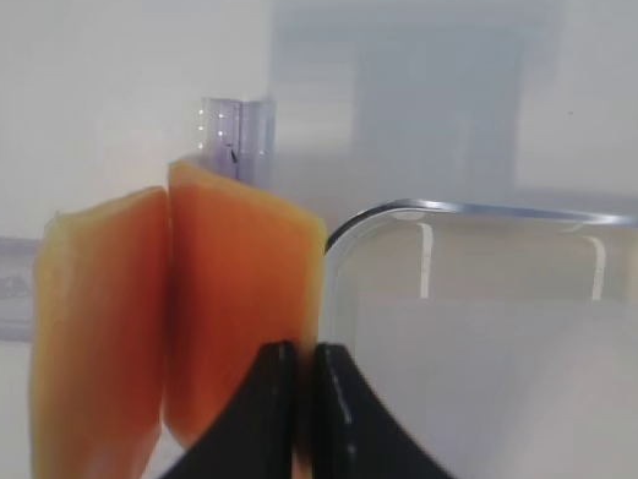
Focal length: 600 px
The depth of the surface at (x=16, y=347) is 21 centimeters.
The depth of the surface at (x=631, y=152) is 20 centimeters.
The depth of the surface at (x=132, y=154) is 19 centimeters.
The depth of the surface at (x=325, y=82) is 19 centimeters.
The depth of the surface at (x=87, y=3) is 18 centimeters.
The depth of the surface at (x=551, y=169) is 20 centimeters.
